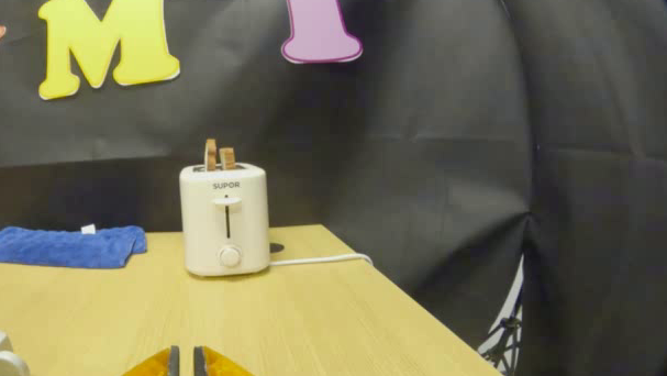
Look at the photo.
### When you look at this picture and think about how far things are from the camera, which would you say is nearer, the point at (254,205) or the point at (465,73)?
point at (254,205)

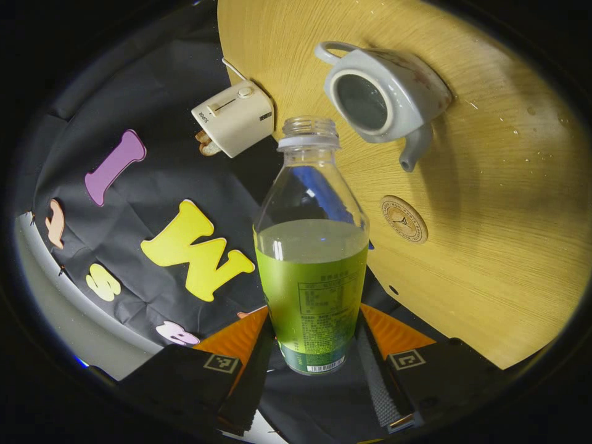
### When you look at this picture and think about how far things are from the camera, which would you say is nearer, the point at (198,268) or the point at (345,322)?
point at (345,322)

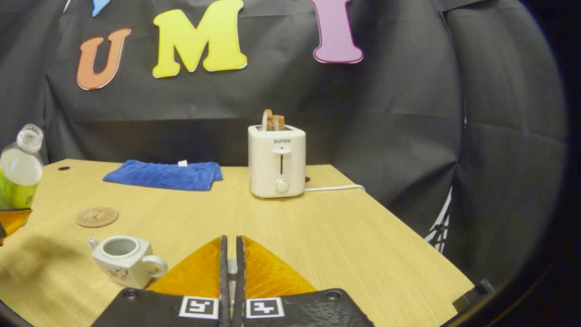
### When you look at this picture and think about how far things are from the camera, which would you say is nearer, the point at (340,253) or the point at (121,153)?
point at (340,253)

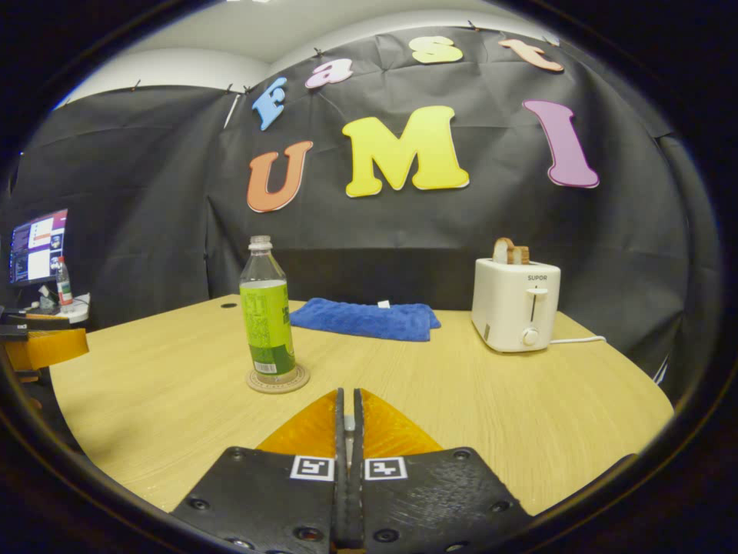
### When you look at this picture and think about how far things are from the camera, which would you say is nearer, the point at (356,187) or the point at (214,455)?
point at (214,455)

